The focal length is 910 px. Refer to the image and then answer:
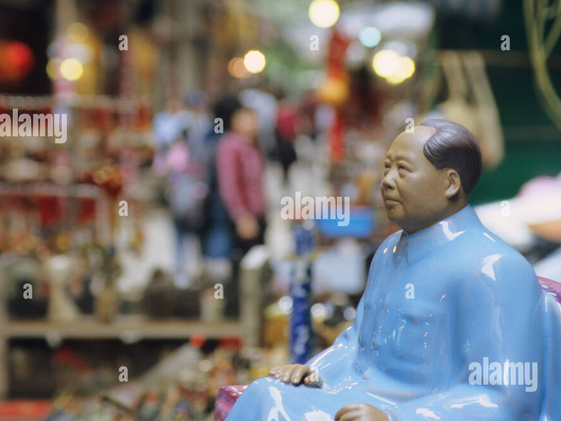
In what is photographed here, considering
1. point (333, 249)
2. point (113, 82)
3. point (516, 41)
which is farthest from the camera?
point (113, 82)

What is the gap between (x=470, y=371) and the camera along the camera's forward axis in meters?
2.17

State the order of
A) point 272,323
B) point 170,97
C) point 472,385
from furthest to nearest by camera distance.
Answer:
point 170,97, point 272,323, point 472,385

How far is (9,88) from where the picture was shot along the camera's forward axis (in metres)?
11.6

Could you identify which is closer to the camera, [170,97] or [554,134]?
[554,134]

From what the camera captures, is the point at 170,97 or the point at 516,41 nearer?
the point at 516,41

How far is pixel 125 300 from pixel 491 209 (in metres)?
2.41

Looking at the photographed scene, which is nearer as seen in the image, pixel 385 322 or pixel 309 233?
pixel 385 322

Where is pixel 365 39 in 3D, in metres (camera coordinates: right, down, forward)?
(1.00, -2.01, 10.70)

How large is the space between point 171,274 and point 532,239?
7.45 ft

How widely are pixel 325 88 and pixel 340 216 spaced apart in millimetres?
2610

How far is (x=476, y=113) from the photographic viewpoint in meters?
6.13

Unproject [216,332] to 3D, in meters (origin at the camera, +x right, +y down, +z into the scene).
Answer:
(-0.38, 0.73, 5.40)

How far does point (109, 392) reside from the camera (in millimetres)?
3997

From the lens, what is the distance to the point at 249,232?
7.23 metres

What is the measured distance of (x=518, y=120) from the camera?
6156 mm

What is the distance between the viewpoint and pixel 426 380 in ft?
7.33

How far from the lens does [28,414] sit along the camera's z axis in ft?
18.0

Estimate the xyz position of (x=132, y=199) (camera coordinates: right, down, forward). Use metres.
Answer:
(-1.02, -0.08, 6.31)

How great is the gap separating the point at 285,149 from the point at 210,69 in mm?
10111

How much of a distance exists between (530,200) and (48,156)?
3.11 metres

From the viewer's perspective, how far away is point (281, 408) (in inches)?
88.5

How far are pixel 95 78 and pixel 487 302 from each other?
10.8m
